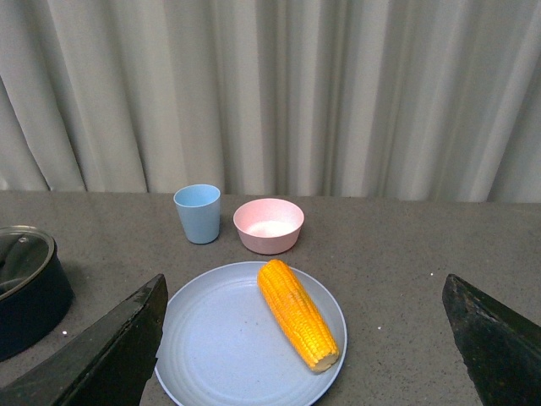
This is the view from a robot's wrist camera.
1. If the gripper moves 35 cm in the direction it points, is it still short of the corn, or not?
no
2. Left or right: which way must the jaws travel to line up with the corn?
right
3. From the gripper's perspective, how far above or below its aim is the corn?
down by 23.2 cm
